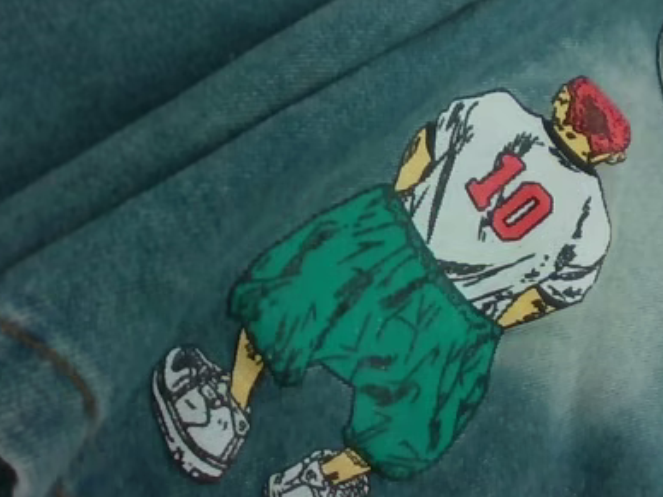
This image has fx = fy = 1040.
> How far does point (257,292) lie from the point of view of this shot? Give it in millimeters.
207 mm
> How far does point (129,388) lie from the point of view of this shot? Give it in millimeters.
167 mm
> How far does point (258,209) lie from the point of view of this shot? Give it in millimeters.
192 mm
